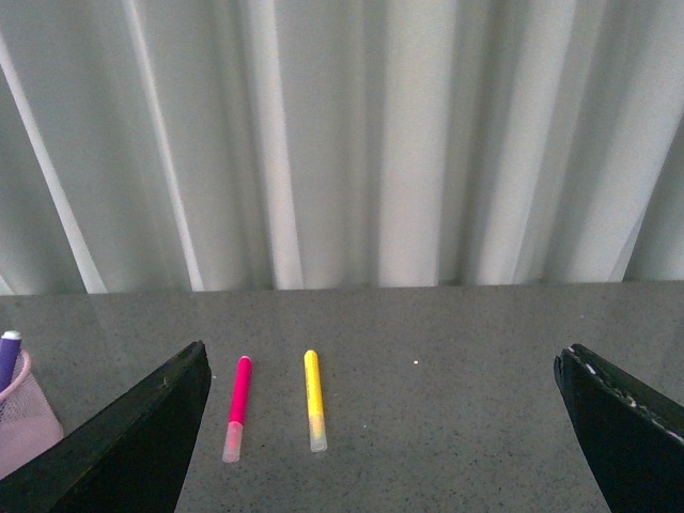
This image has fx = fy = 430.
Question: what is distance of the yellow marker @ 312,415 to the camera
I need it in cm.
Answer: 43.9 cm.

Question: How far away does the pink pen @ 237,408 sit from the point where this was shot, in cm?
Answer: 44.6 cm.

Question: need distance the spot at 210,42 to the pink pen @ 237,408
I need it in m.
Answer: 0.423 m.

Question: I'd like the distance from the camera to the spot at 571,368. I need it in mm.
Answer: 94 mm.

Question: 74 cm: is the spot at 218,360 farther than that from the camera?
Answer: No.

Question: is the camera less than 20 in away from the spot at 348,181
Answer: No.

